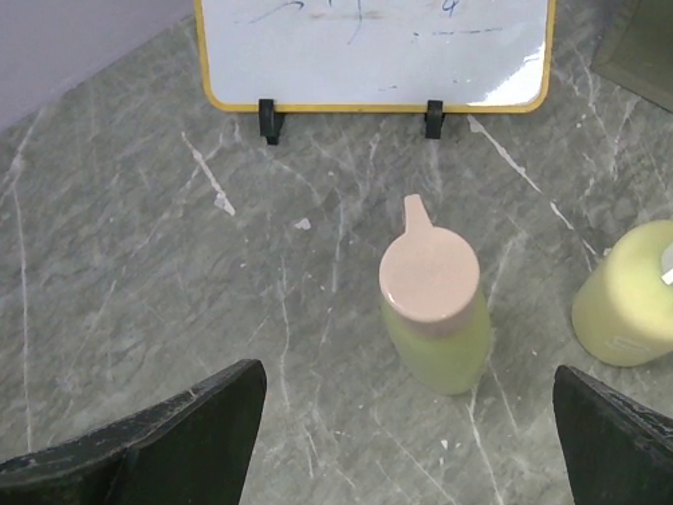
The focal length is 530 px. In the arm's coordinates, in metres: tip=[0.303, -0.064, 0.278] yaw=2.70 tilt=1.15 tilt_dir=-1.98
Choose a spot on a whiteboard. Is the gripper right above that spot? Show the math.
Whiteboard: at (319, 47)
Going straight down, the gripper lands at: (442, 427)
Error right in the picture ≈ -0.101 m
Error up in the picture ≈ 0.311 m
Picture right, in the arm's axes = (cos(yaw), sin(yaw)) = (cos(2.70), sin(2.70)) = (-0.904, 0.427)
Picture up, in the arm's axes = (-sin(yaw), cos(yaw)) = (-0.427, -0.904)
Move = error right * picture right + error up * picture up = -0.101 * (-0.904, 0.427) + 0.311 * (-0.427, -0.904) = (-0.041, -0.324) m
Target = tip + move = (0.303, -0.064) + (-0.041, -0.324) = (0.262, -0.388) m
Length of the move = sqrt((-0.041)^2 + (-0.324)^2) = 0.327 m
Lined up (within 0.02 m)? 0.327 >= 0.02, so no
